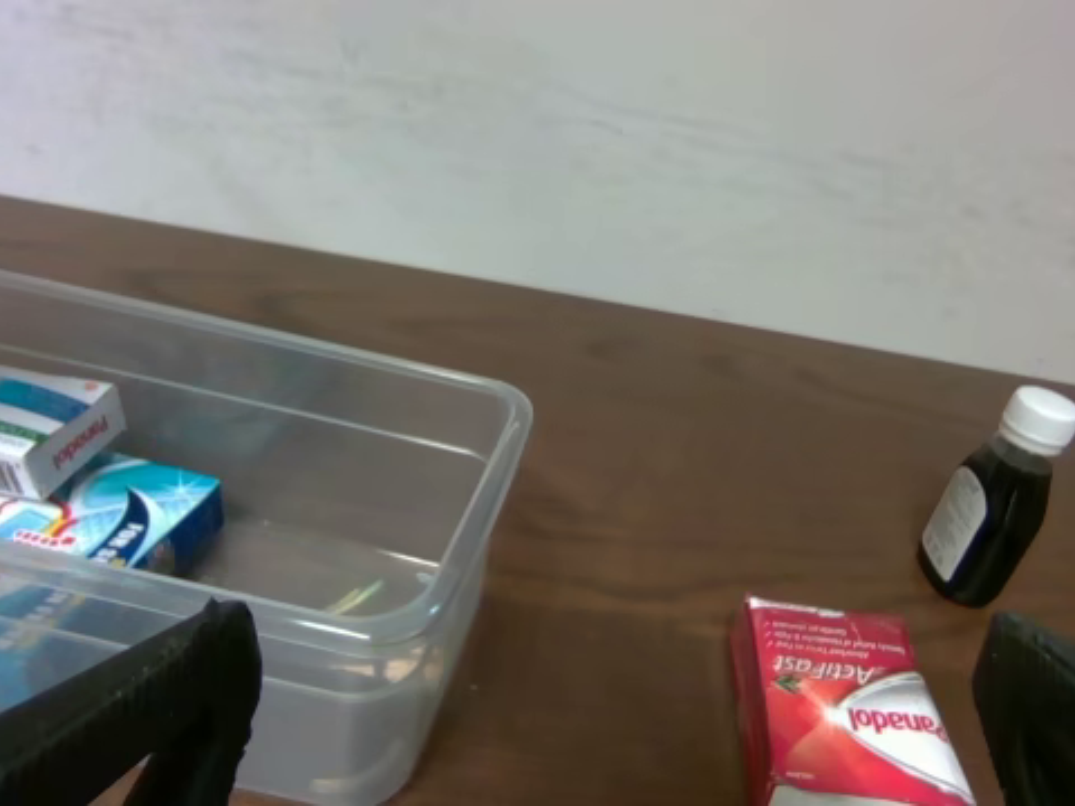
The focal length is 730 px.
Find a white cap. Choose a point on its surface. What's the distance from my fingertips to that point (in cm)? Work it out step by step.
Where the fingertips would meet: at (614, 667), depth ≈ 9.5 cm
White cap: at (1042, 415), depth ≈ 32.6 cm
Forward = object depth − fingertip depth = 32.6 − 9.5 = 23.1 cm
Right of the fingertips ≈ 19.3 cm
Down from the fingertips ≈ -2.8 cm
Straight-line distance = √(forward² + right² + down²) = √(23.1² + 19.3² + (-2.8)²) = 30.2 cm
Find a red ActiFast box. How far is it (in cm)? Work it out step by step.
Position in the image: (843, 735)
Edges: (740, 701), (932, 701)
Apparent size = 932 − 740 = 192 px
Actual size ≈ 6.9 cm
Distance from the camera = focal length × actual size ÷ apparent size = 730 × 6.9 ÷ 192 = 26.2 cm
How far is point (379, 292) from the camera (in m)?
0.552
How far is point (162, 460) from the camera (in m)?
0.304
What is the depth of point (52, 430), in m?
0.268
